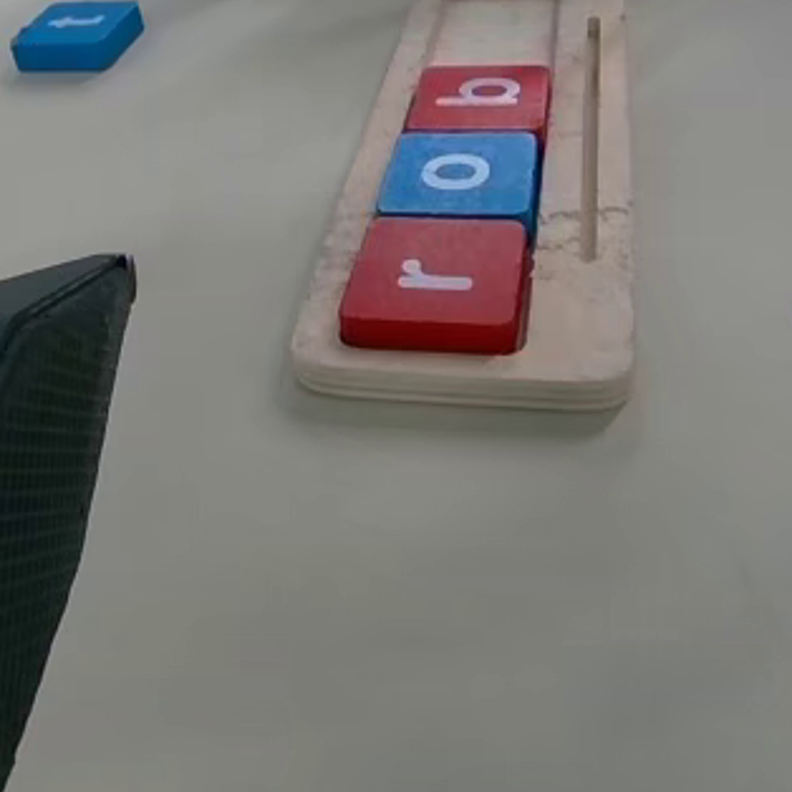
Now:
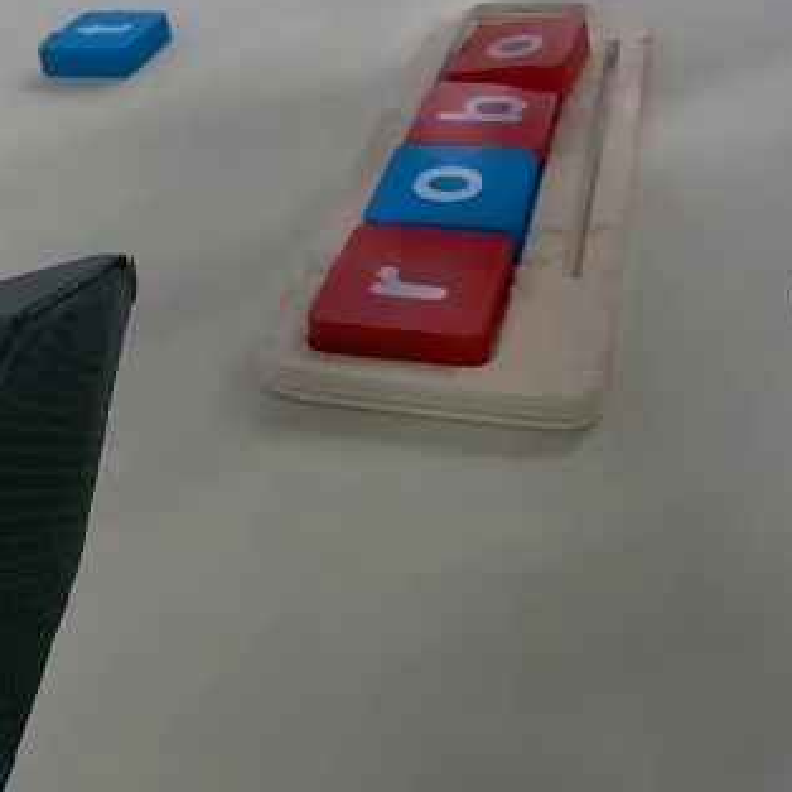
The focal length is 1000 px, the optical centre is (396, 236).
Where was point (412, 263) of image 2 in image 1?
[433, 254]
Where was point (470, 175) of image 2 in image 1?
[476, 161]
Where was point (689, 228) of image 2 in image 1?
[689, 203]
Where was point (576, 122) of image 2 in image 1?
[569, 102]
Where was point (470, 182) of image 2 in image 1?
[477, 169]
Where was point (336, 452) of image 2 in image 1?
[379, 445]
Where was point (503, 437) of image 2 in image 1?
[539, 421]
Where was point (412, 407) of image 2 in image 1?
[448, 397]
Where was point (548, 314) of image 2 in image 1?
[570, 298]
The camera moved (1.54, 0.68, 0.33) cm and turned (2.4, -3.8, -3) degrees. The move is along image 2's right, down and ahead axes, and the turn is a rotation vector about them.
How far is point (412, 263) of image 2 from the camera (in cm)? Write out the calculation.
Match in image 1: (433, 254)
Lens distortion: small
Corrected for the turn = (433, 254) rotated by (-2.4, 3.8, 3) degrees = (498, 300)
Shift in x = 498 − 412 = 86 px
Pixels from centre = 498 − 396 = 102 px
Depth = (focal length × move right − pixels from centre × move ahead) ÷ shift = (1000 × 1.54 − 102 × 0.33) ÷ 86 = (1540 − 33.66) ÷ 86 = 1506.34 ÷ 86 = 17.5 cm
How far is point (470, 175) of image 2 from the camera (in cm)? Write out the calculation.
Match in image 1: (476, 161)
Lens distortion: small
Corrected for the turn = (476, 161) rotated by (-2.4, 3.8, 3) degrees = (546, 209)
Shift in x = 546 − 470 = 76 px
Pixels from centre = 546 − 396 = 150 px
Depth = (focal length × move right − pixels from centre × move ahead) ÷ shift = (1000 × 1.54 − 150 × 0.33) ÷ 76 = (1540 − 49.5) ÷ 76 = 1490.5 ÷ 76 = 19.6 cm
